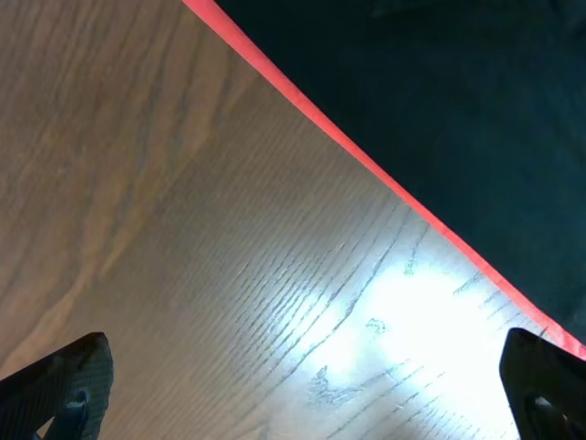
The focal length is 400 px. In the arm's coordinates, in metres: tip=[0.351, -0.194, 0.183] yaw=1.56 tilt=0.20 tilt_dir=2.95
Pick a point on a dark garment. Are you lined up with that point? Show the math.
Dark garment: at (517, 103)
Where the gripper would land: (294, 205)
Gap right in the image ≈ 0.148 m
Gap up in the image ≈ 0.071 m
Image right, in the arm's axes = (cos(yaw), sin(yaw)) = (cos(1.56), sin(1.56)) = (0.011, 1.000)
Image up, in the arm's axes = (-sin(yaw), cos(yaw)) = (-1.000, 0.011)
Move = gap right × image right + gap up × image up = 0.148 × (0.011, 1.000) + 0.071 × (-1.000, 0.011) = (-0.069, 0.149) m
Goal = tip + move = (0.351, -0.194) + (-0.069, 0.149) = (0.282, -0.045) m
Distance to move = √((-0.069)² + 0.149²) = 0.164 m
Lined up (within 0.02 m)? 0.164 ≥ 0.02, so no
